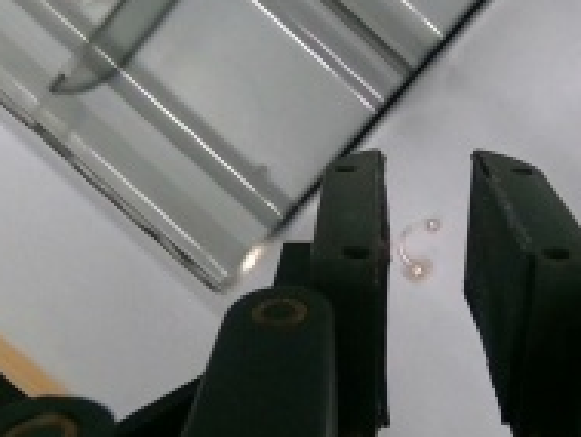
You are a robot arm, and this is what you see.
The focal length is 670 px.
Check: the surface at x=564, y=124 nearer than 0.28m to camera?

yes

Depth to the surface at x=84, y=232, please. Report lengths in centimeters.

19.1cm

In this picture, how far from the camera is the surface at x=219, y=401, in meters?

0.059m

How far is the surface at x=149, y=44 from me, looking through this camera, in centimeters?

17.8cm

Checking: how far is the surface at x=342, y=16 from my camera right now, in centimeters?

16.9cm

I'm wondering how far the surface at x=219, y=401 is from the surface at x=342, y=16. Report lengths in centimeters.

13.0cm

